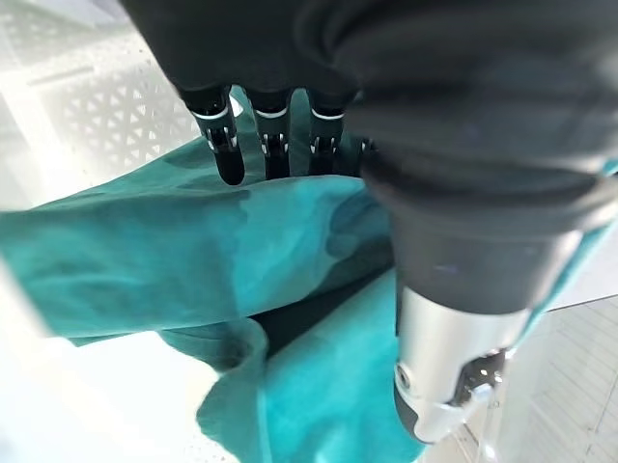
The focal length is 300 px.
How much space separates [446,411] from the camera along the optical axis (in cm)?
8.4

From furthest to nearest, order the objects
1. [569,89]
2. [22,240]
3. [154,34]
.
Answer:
[22,240], [154,34], [569,89]

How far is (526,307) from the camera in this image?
63 millimetres

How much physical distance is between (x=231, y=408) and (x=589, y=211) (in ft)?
0.347

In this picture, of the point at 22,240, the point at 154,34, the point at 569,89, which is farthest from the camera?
the point at 22,240

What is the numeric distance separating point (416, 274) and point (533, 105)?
3.7cm

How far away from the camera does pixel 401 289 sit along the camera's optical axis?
78mm

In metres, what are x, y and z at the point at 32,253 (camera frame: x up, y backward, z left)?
(-0.001, -0.098, 0.092)

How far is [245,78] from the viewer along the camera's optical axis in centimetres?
7.1

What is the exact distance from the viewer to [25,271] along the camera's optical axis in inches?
3.92

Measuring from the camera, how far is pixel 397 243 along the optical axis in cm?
6.9

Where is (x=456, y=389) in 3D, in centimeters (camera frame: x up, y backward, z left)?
(-3.6, -7.8, -3.7)

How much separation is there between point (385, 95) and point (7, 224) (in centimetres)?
12.1

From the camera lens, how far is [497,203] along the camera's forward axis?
0.160ft

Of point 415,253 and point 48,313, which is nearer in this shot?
point 415,253

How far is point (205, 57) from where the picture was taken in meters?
0.065

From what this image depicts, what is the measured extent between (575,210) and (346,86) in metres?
0.049

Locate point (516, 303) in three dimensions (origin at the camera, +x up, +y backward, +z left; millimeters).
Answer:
(-11, -62, -41)

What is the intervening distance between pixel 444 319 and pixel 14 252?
13.0 cm

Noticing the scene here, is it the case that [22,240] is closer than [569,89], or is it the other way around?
[569,89]

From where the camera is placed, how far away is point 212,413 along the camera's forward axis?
0.101m

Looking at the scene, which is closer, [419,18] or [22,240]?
[419,18]

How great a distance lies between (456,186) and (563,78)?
0.019 metres
